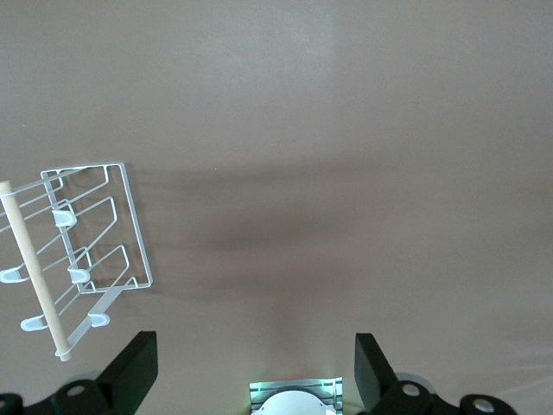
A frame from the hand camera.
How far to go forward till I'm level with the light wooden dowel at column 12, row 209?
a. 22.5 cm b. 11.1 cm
a
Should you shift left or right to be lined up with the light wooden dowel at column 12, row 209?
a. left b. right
a
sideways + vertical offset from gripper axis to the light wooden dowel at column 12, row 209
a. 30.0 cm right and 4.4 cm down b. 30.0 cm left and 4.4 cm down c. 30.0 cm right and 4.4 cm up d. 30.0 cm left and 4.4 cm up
d
